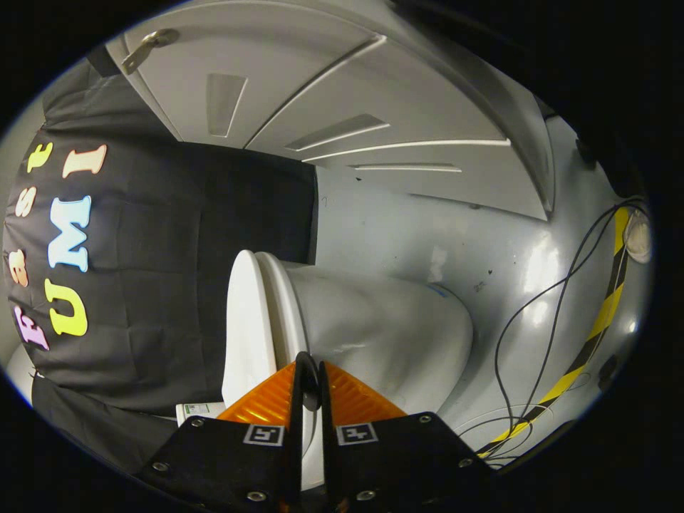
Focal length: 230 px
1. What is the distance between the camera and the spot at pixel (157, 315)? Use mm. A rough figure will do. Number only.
759
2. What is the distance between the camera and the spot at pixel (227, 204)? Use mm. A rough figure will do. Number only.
921
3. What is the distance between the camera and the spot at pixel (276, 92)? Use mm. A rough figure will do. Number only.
136
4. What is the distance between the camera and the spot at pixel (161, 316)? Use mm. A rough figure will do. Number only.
769
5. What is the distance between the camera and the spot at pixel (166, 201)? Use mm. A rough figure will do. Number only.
762
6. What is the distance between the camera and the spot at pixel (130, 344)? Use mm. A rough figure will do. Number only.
664
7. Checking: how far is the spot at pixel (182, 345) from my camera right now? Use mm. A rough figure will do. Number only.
817
